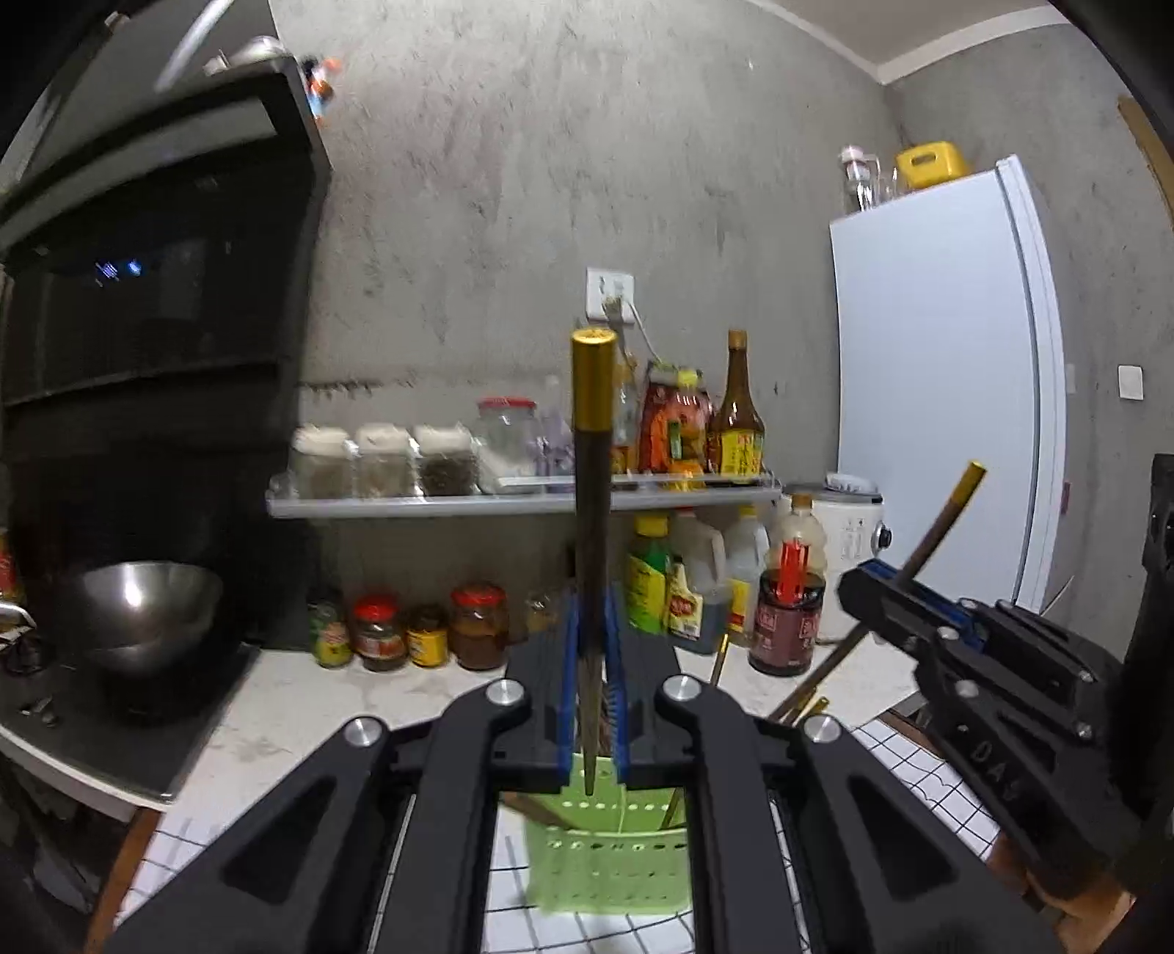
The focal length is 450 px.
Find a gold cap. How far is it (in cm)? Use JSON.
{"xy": [593, 346], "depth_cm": 6.4}
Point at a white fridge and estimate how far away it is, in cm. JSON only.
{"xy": [952, 346], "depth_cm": 59.8}
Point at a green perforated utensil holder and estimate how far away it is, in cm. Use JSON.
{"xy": [617, 862], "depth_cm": 24.2}
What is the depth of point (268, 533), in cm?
60.2
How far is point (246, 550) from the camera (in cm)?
59.1
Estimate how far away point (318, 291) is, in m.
0.589
